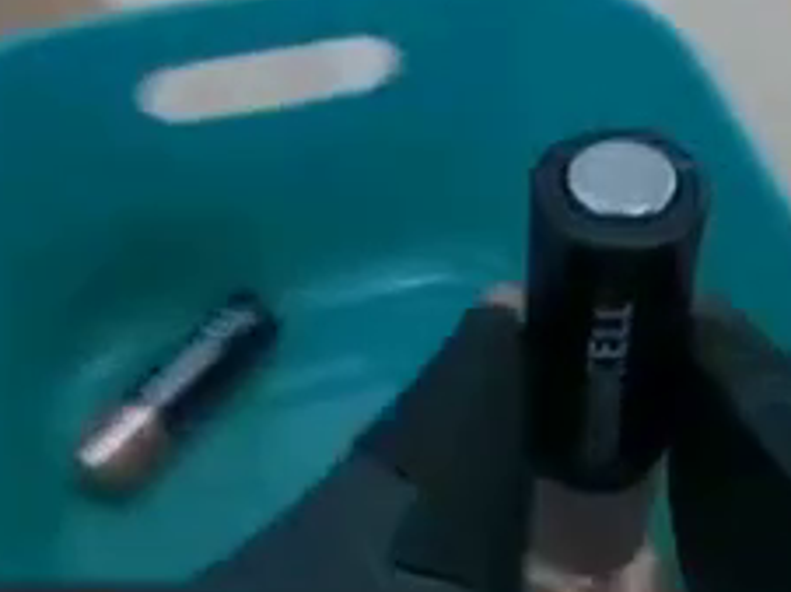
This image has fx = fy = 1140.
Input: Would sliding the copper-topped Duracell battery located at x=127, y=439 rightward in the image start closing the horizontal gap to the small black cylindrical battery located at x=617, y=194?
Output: yes
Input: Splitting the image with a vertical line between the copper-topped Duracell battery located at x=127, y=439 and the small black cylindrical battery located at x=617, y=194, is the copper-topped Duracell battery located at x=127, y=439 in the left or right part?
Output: left
